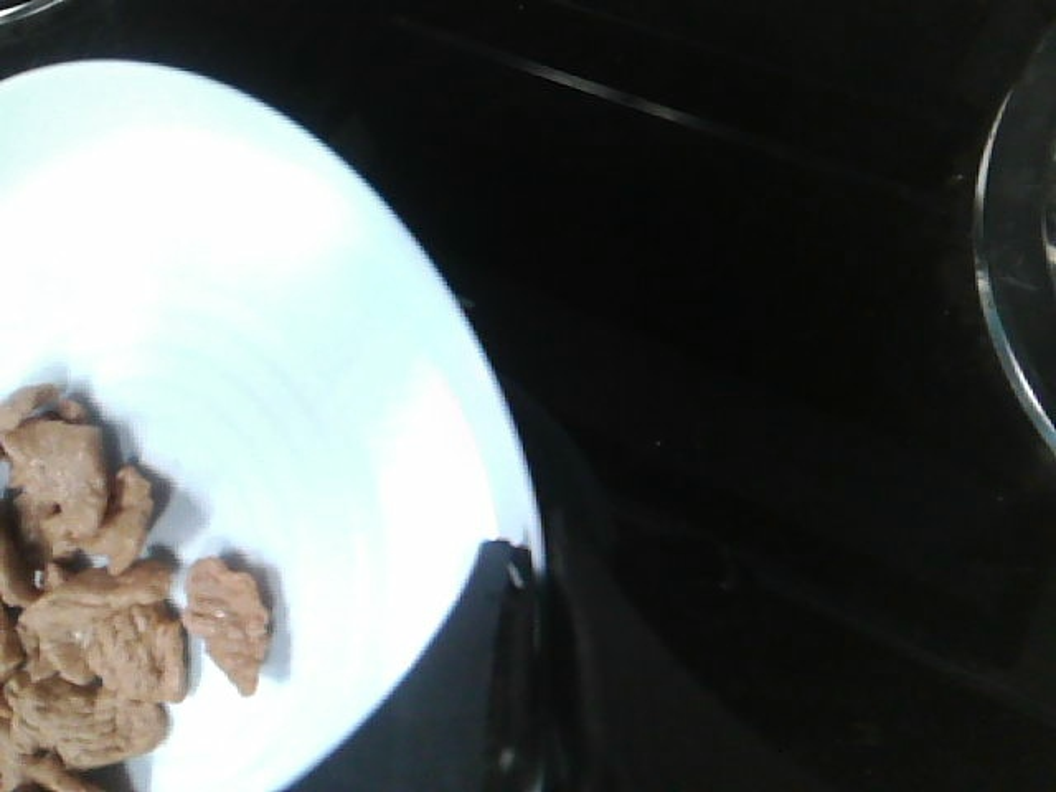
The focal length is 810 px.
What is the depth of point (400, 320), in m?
0.12
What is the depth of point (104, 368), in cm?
15.3
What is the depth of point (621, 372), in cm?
21.0
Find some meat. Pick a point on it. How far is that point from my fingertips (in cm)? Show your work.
Where the fingertips would meet: pixel (543, 599), depth ≈ 11.7 cm
Meat: pixel (225, 611), depth ≈ 14.1 cm
Ahead = object depth - fingertip depth = 14.1 - 11.7 = 2.4 cm
Right of the fingertips ≈ -5.4 cm
Down from the fingertips ≈ 0.8 cm
Straight-line distance = sqrt(ahead^2 + right^2 + down^2) = sqrt(2.4^2 + (-5.4)^2 + 0.8^2) = 6.0 cm
